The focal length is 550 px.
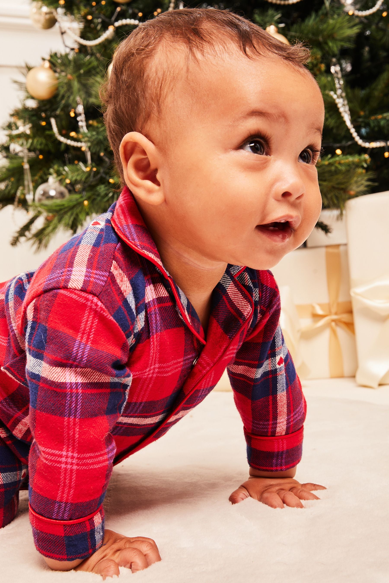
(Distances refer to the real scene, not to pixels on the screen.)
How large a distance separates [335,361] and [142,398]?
803mm

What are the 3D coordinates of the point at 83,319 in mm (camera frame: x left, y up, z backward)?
(94, -24, -471)

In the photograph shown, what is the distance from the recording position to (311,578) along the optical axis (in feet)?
1.46

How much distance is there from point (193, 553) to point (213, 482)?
185mm

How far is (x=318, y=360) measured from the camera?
49.8 inches

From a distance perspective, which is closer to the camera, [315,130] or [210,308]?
[315,130]

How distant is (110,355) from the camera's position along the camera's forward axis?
1.56 feet

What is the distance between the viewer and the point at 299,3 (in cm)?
125

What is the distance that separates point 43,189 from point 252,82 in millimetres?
826

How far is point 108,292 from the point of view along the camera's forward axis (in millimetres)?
484

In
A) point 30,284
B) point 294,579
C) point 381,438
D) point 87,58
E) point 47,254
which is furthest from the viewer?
point 47,254

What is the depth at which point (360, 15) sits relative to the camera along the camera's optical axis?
3.86ft

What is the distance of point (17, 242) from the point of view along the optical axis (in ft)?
4.62

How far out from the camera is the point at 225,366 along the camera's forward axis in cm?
62

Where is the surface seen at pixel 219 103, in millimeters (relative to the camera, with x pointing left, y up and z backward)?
(-22, 161, -475)

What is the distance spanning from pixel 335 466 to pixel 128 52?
1.81ft

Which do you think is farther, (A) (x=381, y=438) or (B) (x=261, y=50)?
(A) (x=381, y=438)

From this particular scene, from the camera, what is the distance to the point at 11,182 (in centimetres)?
136

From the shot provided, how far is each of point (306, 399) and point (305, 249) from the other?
358mm

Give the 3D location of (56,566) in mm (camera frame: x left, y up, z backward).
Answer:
(123, -245, -491)

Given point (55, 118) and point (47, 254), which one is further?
point (47, 254)

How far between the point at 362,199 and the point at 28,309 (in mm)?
876

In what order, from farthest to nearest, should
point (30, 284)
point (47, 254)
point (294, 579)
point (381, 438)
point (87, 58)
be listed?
point (47, 254)
point (87, 58)
point (381, 438)
point (30, 284)
point (294, 579)
